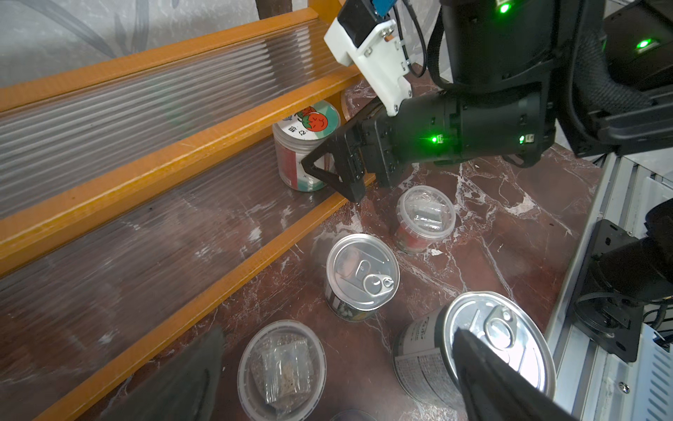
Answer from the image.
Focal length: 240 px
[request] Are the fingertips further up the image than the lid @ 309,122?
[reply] No.
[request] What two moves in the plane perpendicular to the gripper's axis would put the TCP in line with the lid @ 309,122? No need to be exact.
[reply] 3cm to the left, 5cm up.
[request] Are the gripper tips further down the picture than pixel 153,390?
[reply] No.
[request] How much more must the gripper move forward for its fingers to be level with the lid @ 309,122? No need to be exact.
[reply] 23cm.
